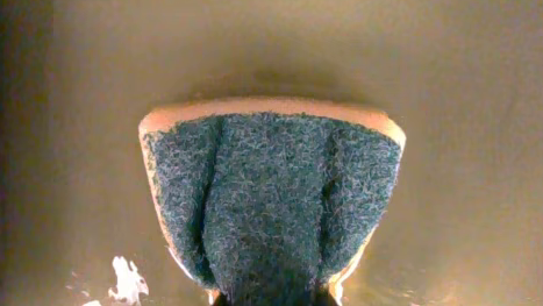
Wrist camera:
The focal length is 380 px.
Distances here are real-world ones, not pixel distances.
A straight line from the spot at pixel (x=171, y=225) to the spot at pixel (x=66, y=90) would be 0.047 m long.
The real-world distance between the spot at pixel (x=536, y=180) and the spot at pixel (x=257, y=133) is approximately 0.076 m.
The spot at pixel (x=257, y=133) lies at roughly 0.078 m from the camera.
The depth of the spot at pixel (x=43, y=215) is 0.102 m.
